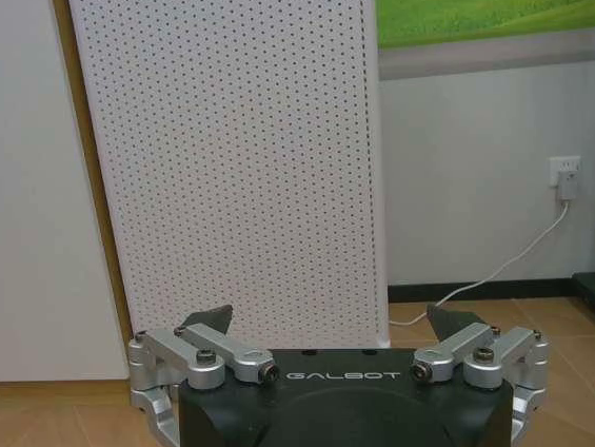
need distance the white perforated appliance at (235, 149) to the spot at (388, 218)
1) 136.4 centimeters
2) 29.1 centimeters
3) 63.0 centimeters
3
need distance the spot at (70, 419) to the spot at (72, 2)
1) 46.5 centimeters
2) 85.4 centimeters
2
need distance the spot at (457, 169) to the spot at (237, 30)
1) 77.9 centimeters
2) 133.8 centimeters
1
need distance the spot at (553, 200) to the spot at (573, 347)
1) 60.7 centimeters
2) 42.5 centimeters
2
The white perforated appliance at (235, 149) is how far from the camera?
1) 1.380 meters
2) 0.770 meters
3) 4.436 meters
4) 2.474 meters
2
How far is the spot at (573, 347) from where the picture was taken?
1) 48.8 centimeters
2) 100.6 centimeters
2
